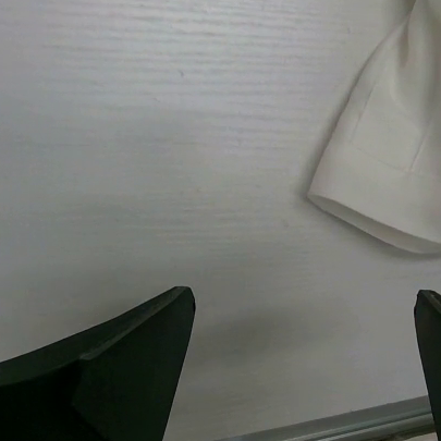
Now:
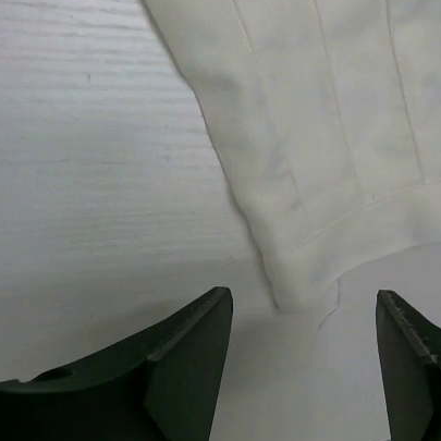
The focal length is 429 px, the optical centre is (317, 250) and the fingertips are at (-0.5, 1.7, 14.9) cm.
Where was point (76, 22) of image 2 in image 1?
[174, 30]
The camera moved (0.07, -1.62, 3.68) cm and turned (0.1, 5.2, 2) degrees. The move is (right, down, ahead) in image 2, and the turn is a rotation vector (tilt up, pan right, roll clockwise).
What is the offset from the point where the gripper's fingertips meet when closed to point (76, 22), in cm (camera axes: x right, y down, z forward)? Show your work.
Match in image 1: (174, 30)
Lens distortion: small
With the camera's turn undone = (174, 30) rotated by (-0.1, -5.2, -2) degrees = (121, 29)
Parallax in x = 121 - 76 = 45 px
Pixels from centre = 121 - 317 = -196 px
Depth = (focal length * move right - pixels from centre * move ahead) / parallax = (429 * 0.07 - (-196) * 3.68) / 45 = (30.03 - (-721.28)) / 45 = 751.31 / 45 = 16.7 cm
Right of the camera ~ -9.5 cm
Down from the camera ~ -9.0 cm
Offset = (right, down, depth) - fingertips = (-9.5, -9.0, 16.7) - (-0.5, 1.7, 14.9) = (-9.0, -10.7, 1.8) cm
Between the fingers? no
